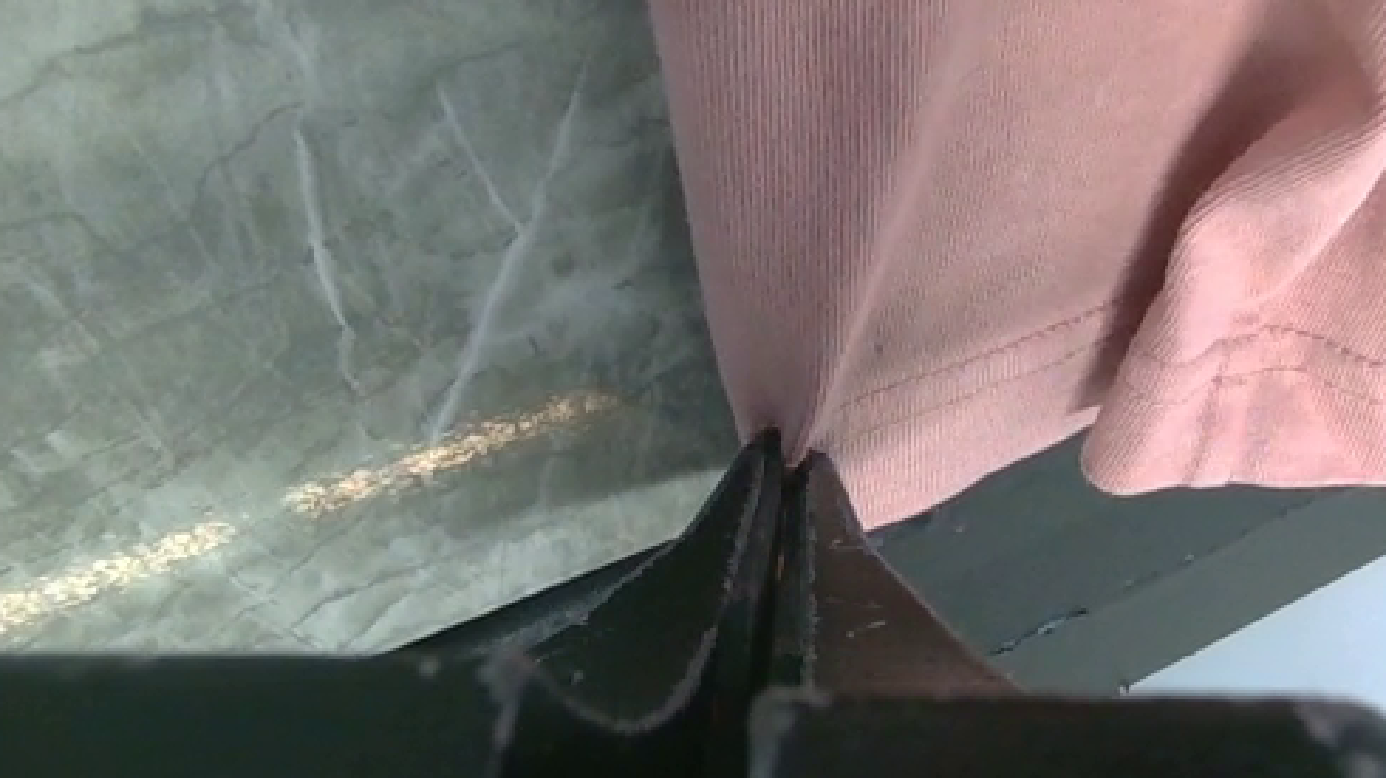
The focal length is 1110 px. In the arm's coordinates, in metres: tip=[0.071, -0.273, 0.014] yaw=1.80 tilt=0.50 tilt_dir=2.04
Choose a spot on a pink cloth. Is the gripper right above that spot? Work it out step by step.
Pink cloth: at (1127, 9)
Spot straight below the gripper: (771, 439)
Offset right in the image ≈ 0.046 m
Offset up in the image ≈ 0.055 m
Image right, in the arm's axes = (cos(yaw), sin(yaw)) = (cos(1.80), sin(1.80)) = (-0.227, 0.974)
Image up, in the arm's axes = (-sin(yaw), cos(yaw)) = (-0.974, -0.227)
Move = offset right × image right + offset up × image up = 0.046 × (-0.227, 0.974) + 0.055 × (-0.974, -0.227) = (-0.064, 0.032) m
Goal = tip + move = (0.071, -0.273) + (-0.064, 0.032) = (0.007, -0.241) m
Length of the move = √((-0.064)² + 0.032²) = 0.072 m
Lined up (within 0.02 m)? 0.072 ≥ 0.02, so no
